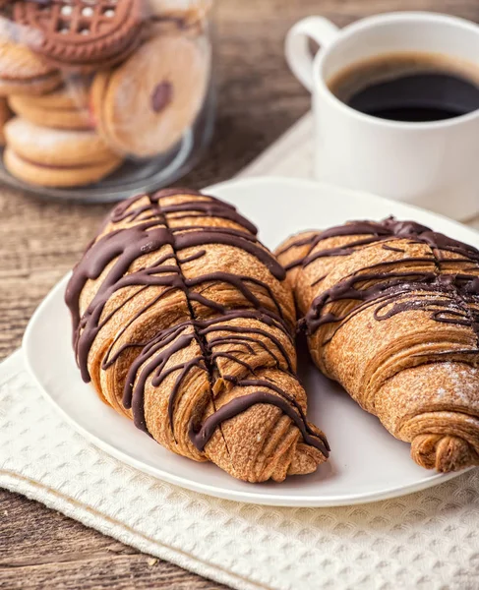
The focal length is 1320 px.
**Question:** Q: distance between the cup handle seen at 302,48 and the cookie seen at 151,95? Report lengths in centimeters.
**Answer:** ~8.9 cm

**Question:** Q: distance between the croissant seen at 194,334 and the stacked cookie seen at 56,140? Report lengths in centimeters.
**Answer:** ~16.8 cm

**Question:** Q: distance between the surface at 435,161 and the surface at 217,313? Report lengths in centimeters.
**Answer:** ~14.1 cm

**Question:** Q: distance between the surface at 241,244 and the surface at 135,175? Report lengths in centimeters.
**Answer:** ~14.3 cm

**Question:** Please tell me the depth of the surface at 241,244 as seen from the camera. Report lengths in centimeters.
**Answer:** 51.4 cm.

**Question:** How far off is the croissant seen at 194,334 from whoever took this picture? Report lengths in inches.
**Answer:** Maybe 19.0 in.

